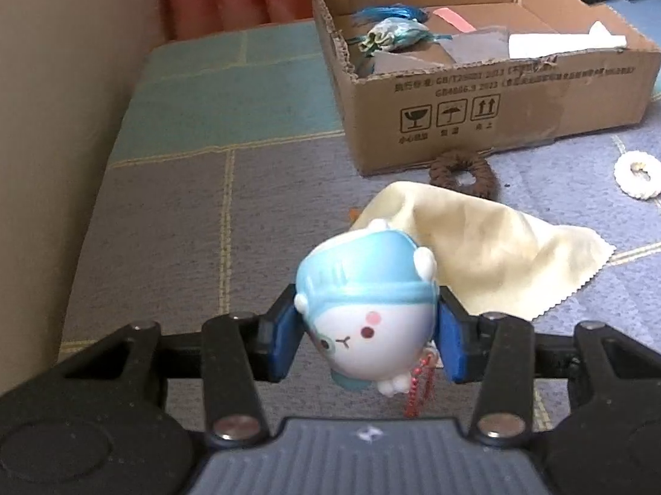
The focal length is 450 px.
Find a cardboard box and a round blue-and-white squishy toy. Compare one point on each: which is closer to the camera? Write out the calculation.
Cardboard box: pixel (402, 119), depth ≈ 27.4 cm
Round blue-and-white squishy toy: pixel (366, 299), depth ≈ 11.7 cm
Depths: 11.7 < 27.4
Closer to the camera: round blue-and-white squishy toy
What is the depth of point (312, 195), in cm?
29.1
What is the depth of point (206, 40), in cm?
45.4
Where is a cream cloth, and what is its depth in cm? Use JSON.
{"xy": [506, 261], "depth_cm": 23.4}
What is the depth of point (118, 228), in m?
0.270
